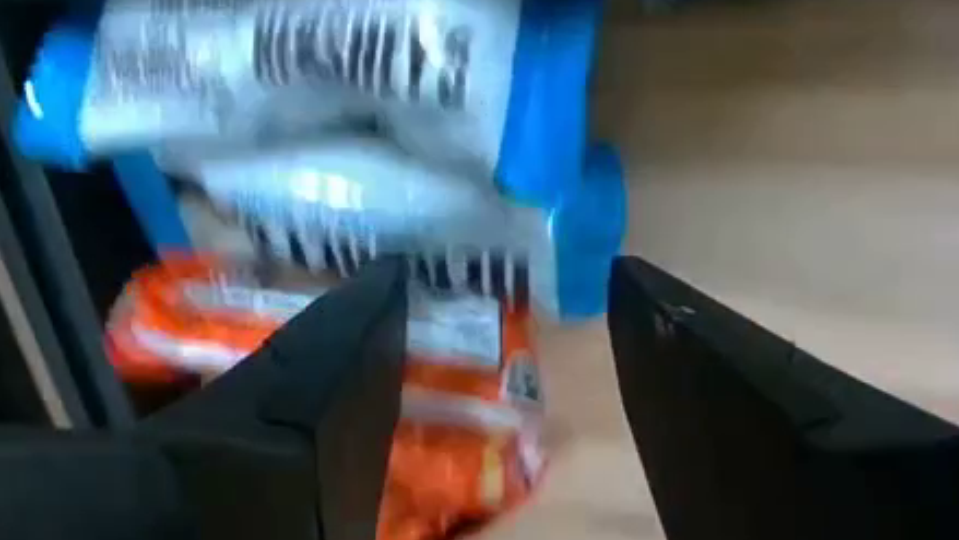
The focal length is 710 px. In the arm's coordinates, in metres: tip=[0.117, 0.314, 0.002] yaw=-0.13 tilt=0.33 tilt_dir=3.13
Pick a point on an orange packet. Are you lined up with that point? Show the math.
Orange packet: at (442, 385)
Going straight down, the gripper lands at: (515, 293)
Offset right in the image: about -0.013 m
Offset up in the image: about -0.022 m
Image right, in the arm's axes = (cos(yaw), sin(yaw)) = (cos(-0.13), sin(-0.13)) = (0.992, -0.130)
Image up, in the arm's axes = (-sin(yaw), cos(yaw)) = (0.130, 0.992)
Move = offset right * image right + offset up * image up = -0.013 * (0.992, -0.130) + (-0.022) * (0.130, 0.992) = (-0.016, -0.020) m
New position = tip + move = (0.117, 0.314) + (-0.016, -0.020) = (0.101, 0.294) m
Length of the move = sqrt((-0.016)^2 + (-0.020)^2) = 0.026 m
Lined up (within 0.02 m)? 0.026 >= 0.02, so no
